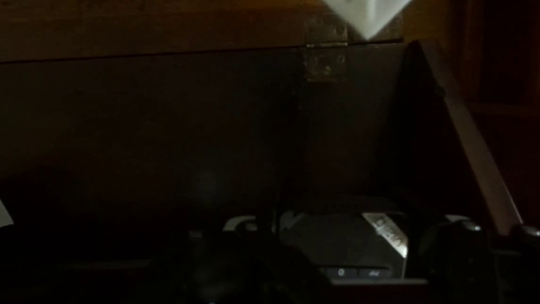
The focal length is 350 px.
The surface at (30,13) or the surface at (526,47): which one is nearer the camera?

The surface at (30,13)

What's the distance to the surface at (500,139) from the camera position?

About 91.0 centimeters

Tell me the distance between the surface at (526,47) and the surface at (85,50).

About 85.7 centimeters

What distance is the surface at (85,50) from the camera at?

About 35.7 centimeters

How far away from the viewer does the surface at (150,212) sit?

About 38.9 centimeters

Camera distance of the surface at (4,47)?

About 35.8 centimeters

If you measured straight from the surface at (320,72) to the surface at (4,47) with a ruler, what would you get?

About 32.3 centimeters

What's the length of the vector from the surface at (150,212) to the surface at (30,13)?

About 23.4 centimeters

